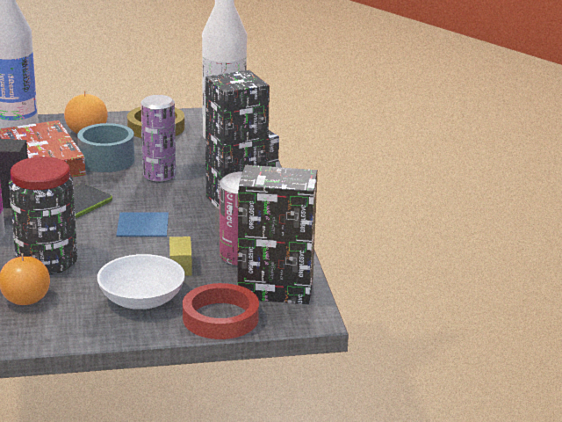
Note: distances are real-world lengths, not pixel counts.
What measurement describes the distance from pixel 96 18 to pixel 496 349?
249.4cm

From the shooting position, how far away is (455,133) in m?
3.693

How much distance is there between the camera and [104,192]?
1891mm

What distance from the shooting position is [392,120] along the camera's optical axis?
3.773m

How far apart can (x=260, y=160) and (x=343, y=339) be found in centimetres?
38.1

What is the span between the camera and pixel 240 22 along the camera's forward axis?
2.017 m

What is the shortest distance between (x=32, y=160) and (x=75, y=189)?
23.8 centimetres

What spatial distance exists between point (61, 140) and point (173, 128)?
21.3 cm

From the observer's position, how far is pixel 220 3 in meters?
1.995

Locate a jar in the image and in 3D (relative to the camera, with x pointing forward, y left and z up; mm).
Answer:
[44, 212], at (1625, 319, -2)

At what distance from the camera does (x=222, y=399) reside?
2.453 m

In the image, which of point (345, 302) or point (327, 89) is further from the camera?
point (327, 89)

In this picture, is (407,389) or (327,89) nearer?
(407,389)

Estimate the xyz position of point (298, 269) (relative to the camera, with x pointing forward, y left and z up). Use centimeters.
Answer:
(160.0, -2.3, -7.8)

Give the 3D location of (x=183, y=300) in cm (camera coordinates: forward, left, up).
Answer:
(158.0, 12.7, -11.7)

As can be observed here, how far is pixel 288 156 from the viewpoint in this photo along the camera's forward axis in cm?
351.4

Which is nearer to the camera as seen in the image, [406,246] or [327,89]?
[406,246]

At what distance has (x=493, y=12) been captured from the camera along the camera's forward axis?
438.6 cm
